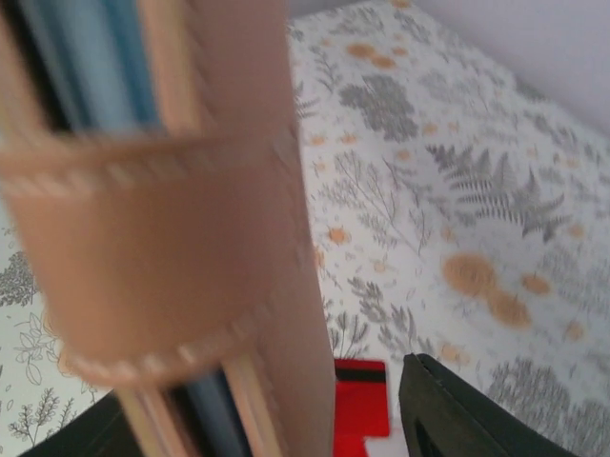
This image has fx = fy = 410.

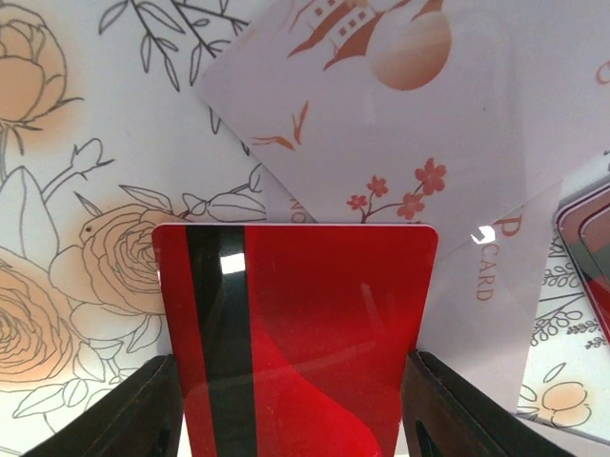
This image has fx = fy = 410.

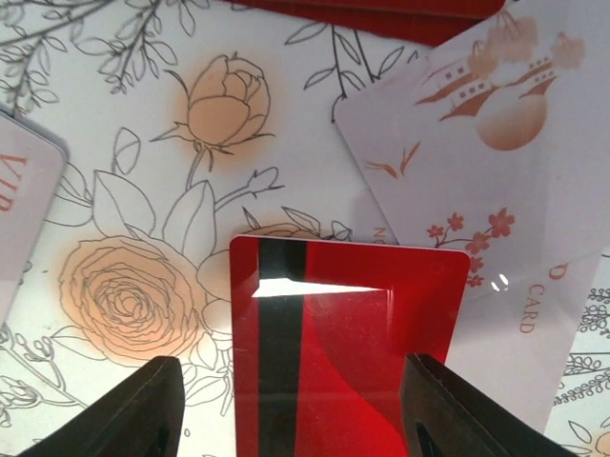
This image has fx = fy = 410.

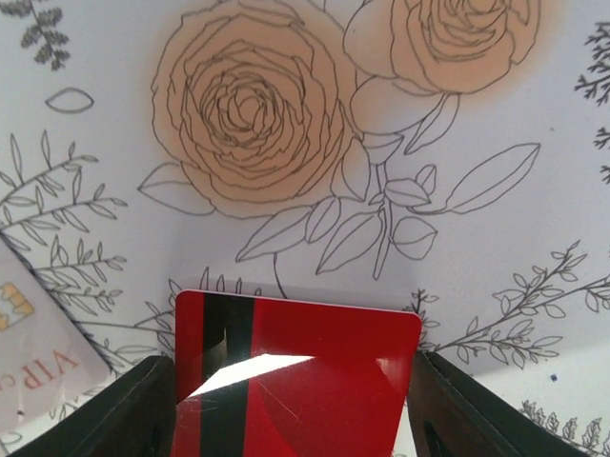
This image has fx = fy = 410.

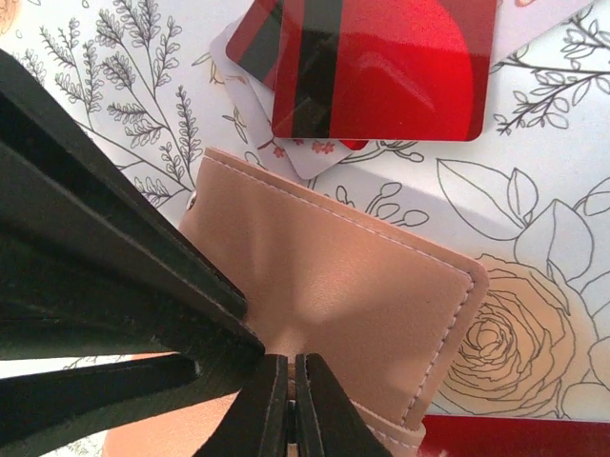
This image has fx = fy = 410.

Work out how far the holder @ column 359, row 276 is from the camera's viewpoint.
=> The holder @ column 359, row 276 sits about 0.096 m away.
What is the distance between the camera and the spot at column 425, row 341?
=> Somewhere near 0.091 m.
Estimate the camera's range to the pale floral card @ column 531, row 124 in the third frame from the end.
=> About 0.080 m.
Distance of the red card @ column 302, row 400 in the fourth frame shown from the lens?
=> Roughly 0.097 m.
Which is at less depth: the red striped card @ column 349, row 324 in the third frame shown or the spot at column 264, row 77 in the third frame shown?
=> Going with the spot at column 264, row 77 in the third frame shown.
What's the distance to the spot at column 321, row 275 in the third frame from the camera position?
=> Its depth is about 0.096 m.
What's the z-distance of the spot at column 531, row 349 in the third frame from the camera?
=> The camera is 0.102 m from the spot at column 531, row 349 in the third frame.
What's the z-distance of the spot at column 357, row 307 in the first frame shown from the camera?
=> 0.339 m or so.
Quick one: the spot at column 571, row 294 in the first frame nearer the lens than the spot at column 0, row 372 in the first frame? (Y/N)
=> N.
